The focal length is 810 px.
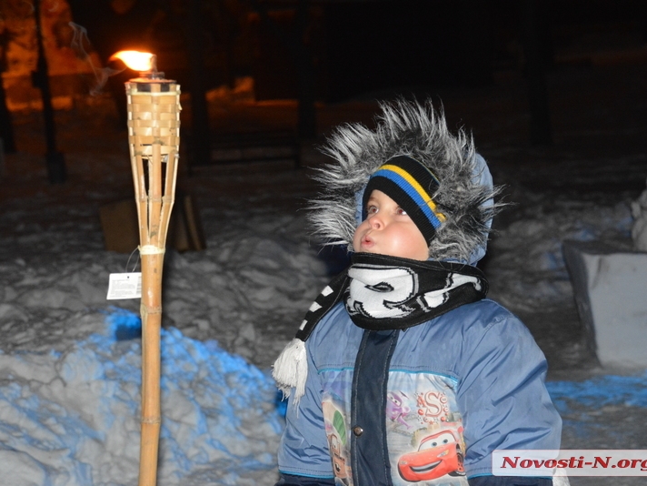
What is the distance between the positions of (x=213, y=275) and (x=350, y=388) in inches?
212

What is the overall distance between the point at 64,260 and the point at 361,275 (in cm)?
583

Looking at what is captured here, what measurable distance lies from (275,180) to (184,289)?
22.5 feet

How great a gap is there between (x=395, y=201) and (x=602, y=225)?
6.73m

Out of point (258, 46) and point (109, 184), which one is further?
point (258, 46)

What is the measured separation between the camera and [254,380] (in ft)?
18.2

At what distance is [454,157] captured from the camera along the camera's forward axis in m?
2.14

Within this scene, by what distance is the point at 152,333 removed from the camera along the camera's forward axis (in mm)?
2102

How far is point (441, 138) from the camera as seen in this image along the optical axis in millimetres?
2178

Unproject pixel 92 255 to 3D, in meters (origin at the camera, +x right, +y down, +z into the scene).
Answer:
(-2.17, 0.12, 7.60)

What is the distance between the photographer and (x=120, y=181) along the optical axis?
46.7ft

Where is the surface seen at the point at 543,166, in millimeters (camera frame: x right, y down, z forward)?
(3685, -1284, 13678)

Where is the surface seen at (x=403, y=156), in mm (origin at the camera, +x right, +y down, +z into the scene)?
(211, -230, 2164)

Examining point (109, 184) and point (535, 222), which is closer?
point (535, 222)

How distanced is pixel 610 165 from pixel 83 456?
35.9 ft

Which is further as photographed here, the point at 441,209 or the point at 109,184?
the point at 109,184

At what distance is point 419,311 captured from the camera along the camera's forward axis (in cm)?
206

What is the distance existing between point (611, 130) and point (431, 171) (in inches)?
657

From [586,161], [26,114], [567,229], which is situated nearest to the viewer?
[567,229]

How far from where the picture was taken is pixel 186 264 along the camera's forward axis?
7444 millimetres

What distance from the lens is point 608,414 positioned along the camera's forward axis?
16.7 ft

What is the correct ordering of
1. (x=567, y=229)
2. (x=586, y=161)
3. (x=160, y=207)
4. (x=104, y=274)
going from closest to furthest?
1. (x=160, y=207)
2. (x=104, y=274)
3. (x=567, y=229)
4. (x=586, y=161)

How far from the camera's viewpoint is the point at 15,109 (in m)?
30.4
